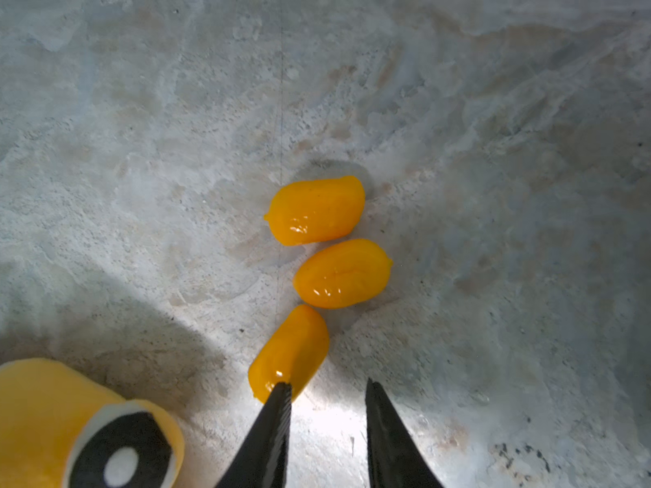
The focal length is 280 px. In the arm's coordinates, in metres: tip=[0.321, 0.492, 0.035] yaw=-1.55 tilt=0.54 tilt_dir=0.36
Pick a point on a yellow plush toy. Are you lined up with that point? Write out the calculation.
Yellow plush toy: pixel (27, 425)
Where the gripper would land: (333, 366)
Gap right in the image ≈ -0.096 m
Gap up in the image ≈ -0.007 m
Image right, in the arm's axes = (cos(yaw), sin(yaw)) = (cos(-1.55), sin(-1.55)) = (0.021, -1.000)
Image up, in the arm's axes = (-sin(yaw), cos(yaw)) = (1.000, 0.021)
Move = gap right × image right + gap up × image up = -0.096 × (0.021, -1.000) + (-0.007) × (1.000, 0.021) = (-0.009, 0.096) m
New position = tip + move = (0.321, 0.492) + (-0.009, 0.096) = (0.312, 0.588) m
Length of the move = √((-0.009)² + 0.096²) = 0.096 m
Lined up (within 0.02 m)? 0.096 ≥ 0.02, so no
